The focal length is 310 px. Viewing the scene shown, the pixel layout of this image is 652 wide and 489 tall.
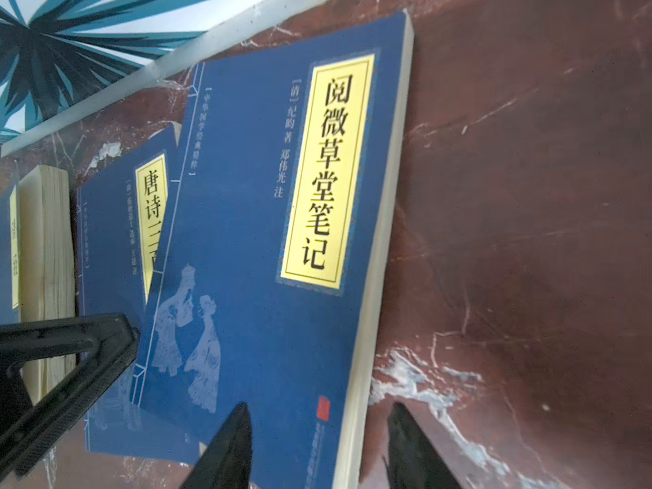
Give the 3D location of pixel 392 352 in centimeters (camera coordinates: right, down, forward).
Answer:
(2.8, 4.2, 13.5)

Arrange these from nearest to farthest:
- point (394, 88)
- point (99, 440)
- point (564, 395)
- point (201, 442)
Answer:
1. point (564, 395)
2. point (394, 88)
3. point (201, 442)
4. point (99, 440)

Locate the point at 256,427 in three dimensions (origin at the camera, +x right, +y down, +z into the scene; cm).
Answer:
(-3.0, 7.3, 13.5)

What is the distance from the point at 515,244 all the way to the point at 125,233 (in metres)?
0.230

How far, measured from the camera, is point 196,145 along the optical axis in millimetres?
180

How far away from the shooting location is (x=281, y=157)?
15.1cm

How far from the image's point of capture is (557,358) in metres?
0.107

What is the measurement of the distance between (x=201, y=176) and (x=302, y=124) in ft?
0.220

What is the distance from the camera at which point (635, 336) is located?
0.324ft

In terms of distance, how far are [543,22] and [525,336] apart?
10.5cm

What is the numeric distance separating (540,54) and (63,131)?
37.4cm

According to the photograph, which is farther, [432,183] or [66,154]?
[66,154]

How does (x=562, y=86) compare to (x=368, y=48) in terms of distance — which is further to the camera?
(x=368, y=48)

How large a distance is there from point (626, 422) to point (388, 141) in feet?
0.372

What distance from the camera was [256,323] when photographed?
0.475 feet

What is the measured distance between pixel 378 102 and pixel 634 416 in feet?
0.421

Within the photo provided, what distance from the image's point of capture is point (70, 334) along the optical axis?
131mm

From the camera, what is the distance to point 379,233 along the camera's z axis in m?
0.123

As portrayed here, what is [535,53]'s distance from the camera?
115 millimetres

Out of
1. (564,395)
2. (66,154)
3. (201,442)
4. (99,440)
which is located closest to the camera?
(564,395)

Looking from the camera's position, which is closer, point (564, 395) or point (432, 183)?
point (564, 395)

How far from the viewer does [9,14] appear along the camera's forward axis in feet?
0.693

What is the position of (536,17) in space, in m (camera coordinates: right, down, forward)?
(0.076, -0.077, 0.116)
